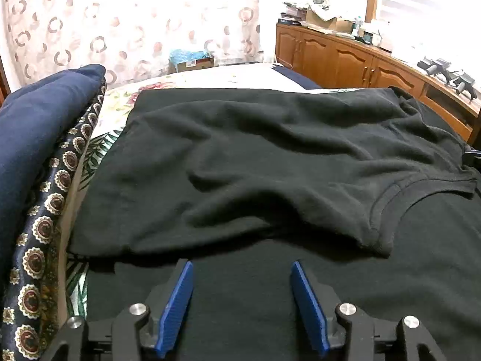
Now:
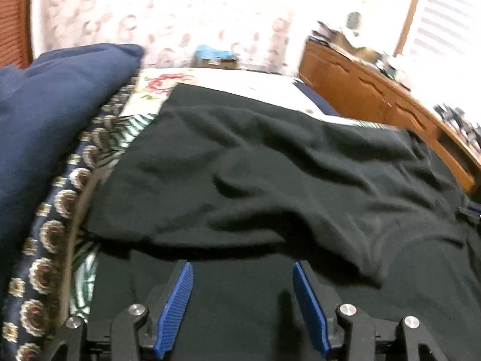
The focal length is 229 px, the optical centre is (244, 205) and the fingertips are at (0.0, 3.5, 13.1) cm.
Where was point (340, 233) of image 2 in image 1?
[329, 206]
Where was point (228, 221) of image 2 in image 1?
[206, 215]
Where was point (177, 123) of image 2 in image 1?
[145, 129]
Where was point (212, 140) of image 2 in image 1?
[182, 137]
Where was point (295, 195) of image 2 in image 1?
[276, 175]
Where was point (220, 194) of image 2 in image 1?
[196, 190]
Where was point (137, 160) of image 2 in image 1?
[110, 174]
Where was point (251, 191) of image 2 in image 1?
[227, 180]
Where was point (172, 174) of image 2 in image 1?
[146, 180]
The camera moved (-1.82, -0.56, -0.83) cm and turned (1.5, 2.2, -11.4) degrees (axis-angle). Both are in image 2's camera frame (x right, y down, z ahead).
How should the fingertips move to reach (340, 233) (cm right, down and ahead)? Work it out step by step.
Match in image 1: (329, 206)
Lens distortion: too large to triangulate
Depth by eye ~ 14.4 cm
Right of the camera ~ 6.5 cm
Down from the camera ~ 1.9 cm
Offset = (right, down, depth) - fingertips = (6.5, 1.9, 14.4) - (0.0, 3.5, 13.1) = (6.5, -1.6, 1.3) cm
Is that point where the fingertips would close? no
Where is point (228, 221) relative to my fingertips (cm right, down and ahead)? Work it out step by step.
Match in image 1: (206, 215)
Lens distortion: small
Corrected for the turn = (206, 215) rotated by (-1.5, -2.2, 11.4) degrees = (195, 212)
Shift in x = 195 - 228 = -33 px
Pixels from centre = 195 - 244 = -49 px
Depth = (focal length * move right - pixels from centre * move ahead) / shift = (229 * (-1.82) - (-49) * (-0.83)) / (-33) = (-416.78 - 40.67) / (-33) = -457.45 / (-33) = 13.9 cm
Right of the camera = (x - centre x) * depth / focal length = (228 - 244) * 13.9 / 229 = -1.0 cm
Down from the camera = (y - centre y) * depth / focal length = (221 - 205) * 13.9 / 229 = 1.0 cm
Offset = (right, down, depth) - fingertips = (-1.0, 1.0, 13.9) - (0.0, 3.5, 13.1) = (-1.0, -2.5, 0.8) cm
Is that point where the fingertips would close? no
